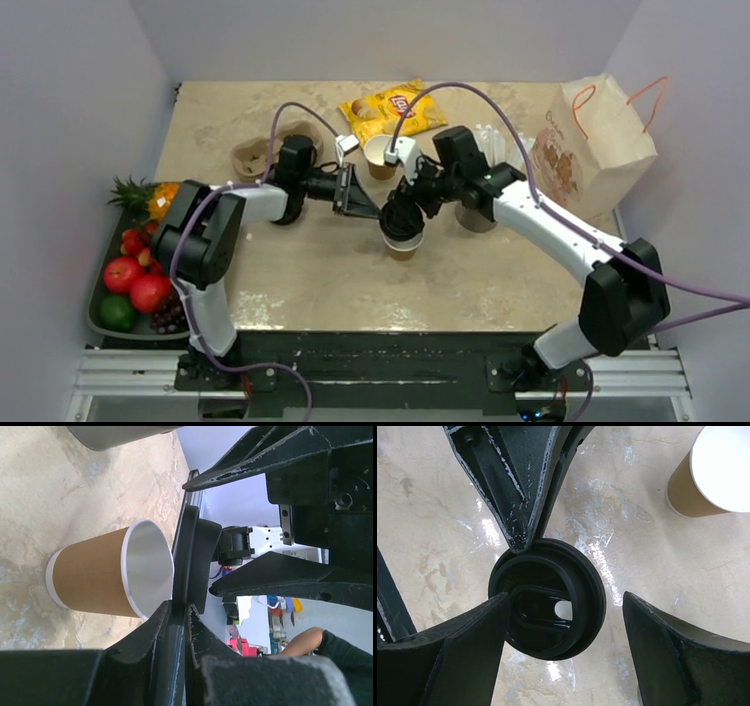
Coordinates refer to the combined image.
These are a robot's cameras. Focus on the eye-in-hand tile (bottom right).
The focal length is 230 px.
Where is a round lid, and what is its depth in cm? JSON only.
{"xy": [575, 572], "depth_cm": 14.3}
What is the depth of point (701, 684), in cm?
6.3
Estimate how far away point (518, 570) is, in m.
0.152
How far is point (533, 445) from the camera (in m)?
0.127
